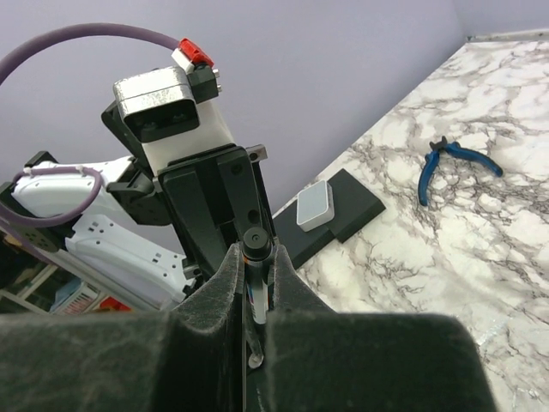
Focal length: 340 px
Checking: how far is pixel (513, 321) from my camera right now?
35.2 centimetres
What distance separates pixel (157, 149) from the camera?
21.8 centimetres
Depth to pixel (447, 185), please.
53.0 centimetres
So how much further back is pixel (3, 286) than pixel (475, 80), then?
144.1 centimetres
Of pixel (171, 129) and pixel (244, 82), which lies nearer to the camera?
pixel (171, 129)
